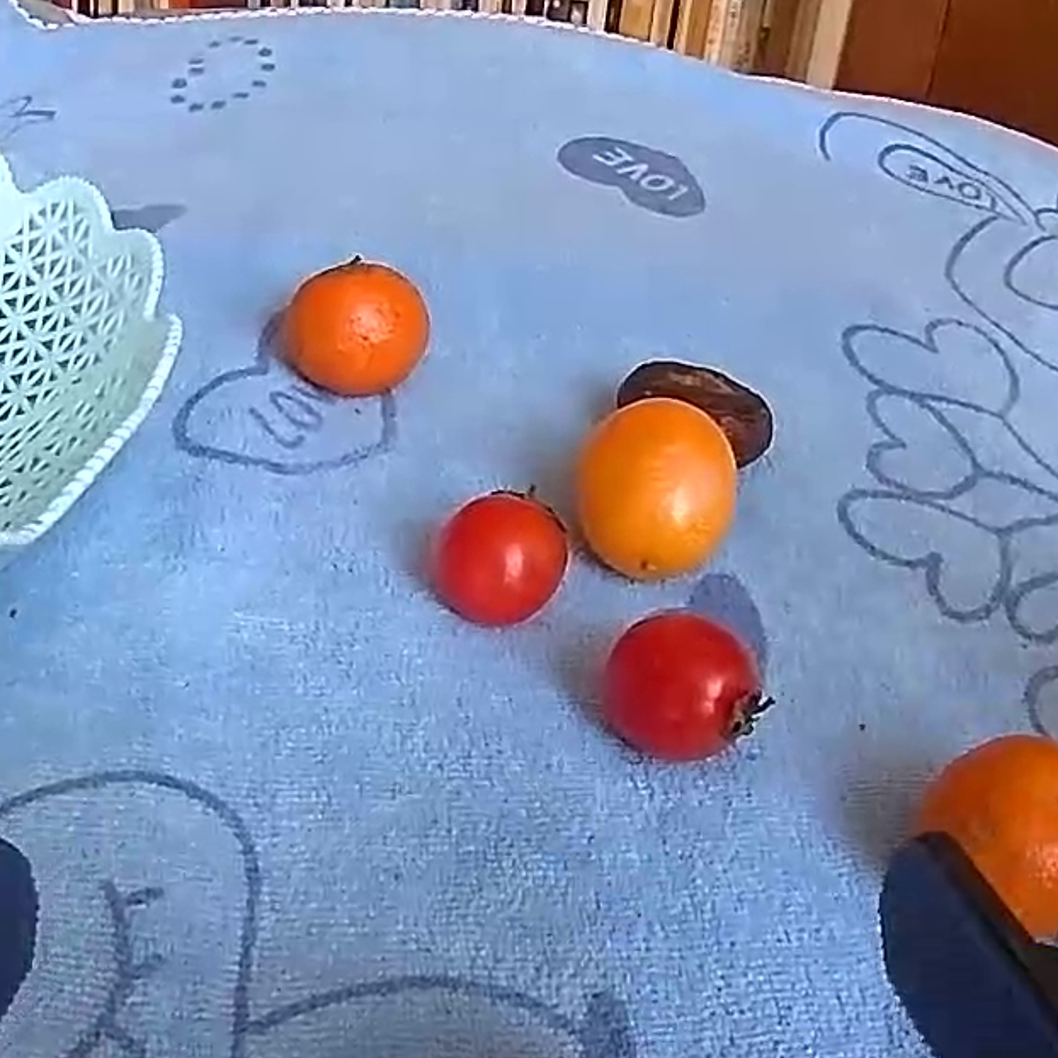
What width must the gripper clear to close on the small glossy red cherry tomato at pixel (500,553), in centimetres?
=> 2.9 cm
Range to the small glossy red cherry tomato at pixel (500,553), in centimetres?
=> 21.4 cm
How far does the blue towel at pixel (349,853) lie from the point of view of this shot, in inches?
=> 6.9 in
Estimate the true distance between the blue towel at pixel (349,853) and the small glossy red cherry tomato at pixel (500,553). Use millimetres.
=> 70 mm
